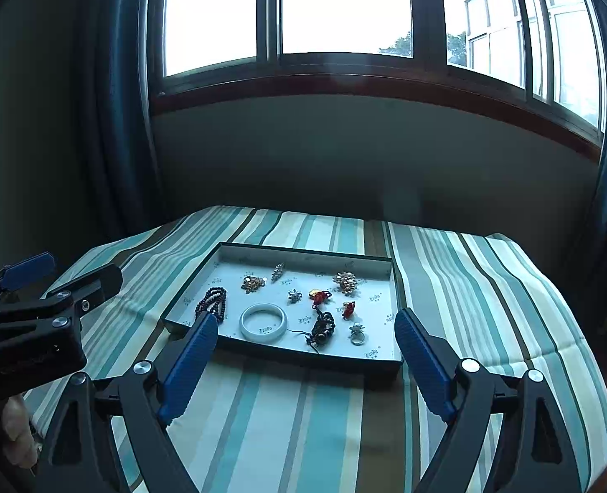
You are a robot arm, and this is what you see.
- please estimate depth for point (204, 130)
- 84.6 cm
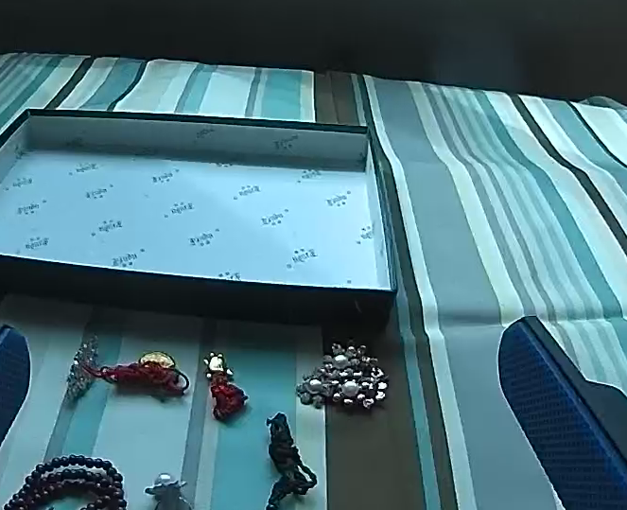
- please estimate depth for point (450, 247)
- 44.6 cm
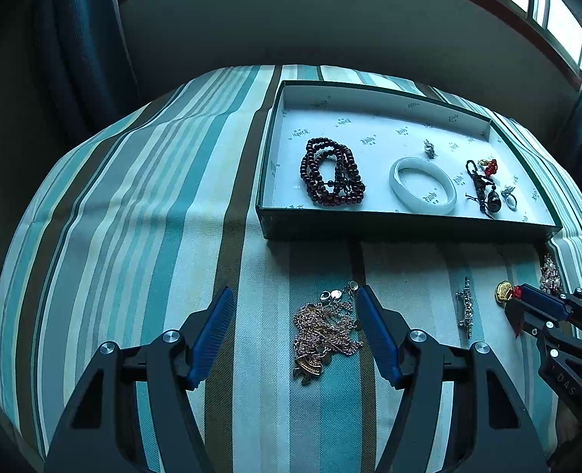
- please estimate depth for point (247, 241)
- 16.3 cm
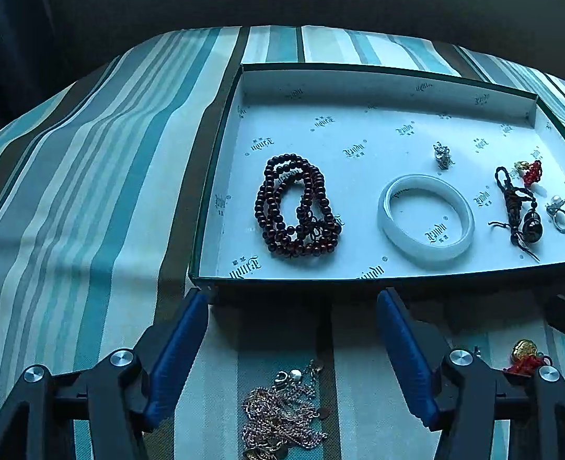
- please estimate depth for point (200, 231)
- 16.5 cm
